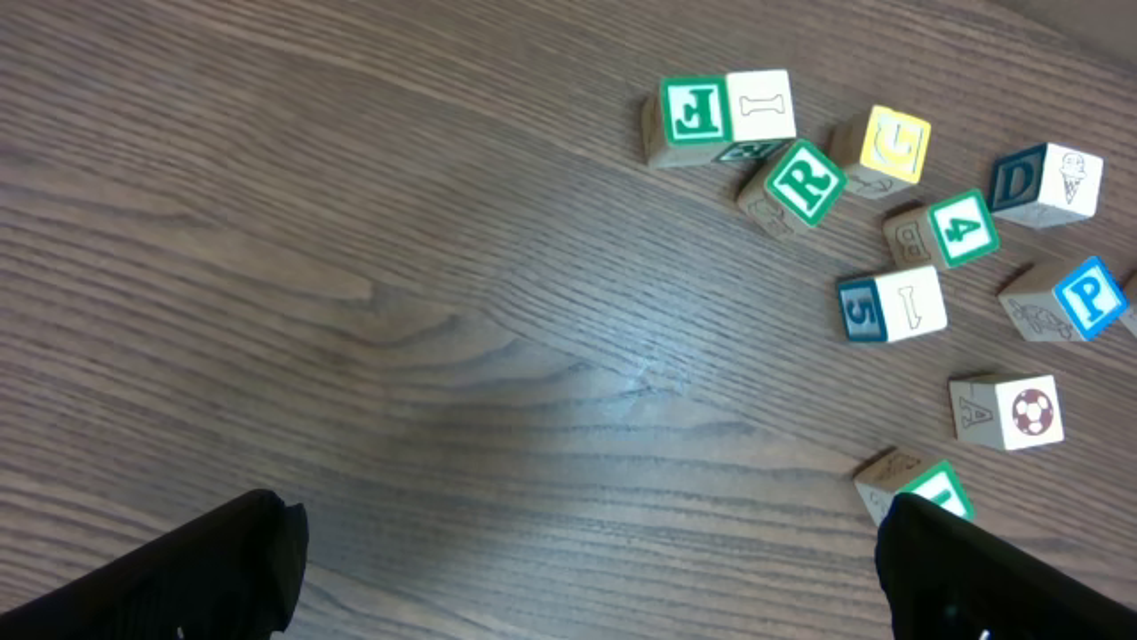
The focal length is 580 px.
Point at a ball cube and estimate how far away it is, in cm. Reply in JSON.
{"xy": [1004, 406], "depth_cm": 25.9}
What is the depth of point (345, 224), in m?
0.25
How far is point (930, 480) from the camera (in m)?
0.25
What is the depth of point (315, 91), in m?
0.26
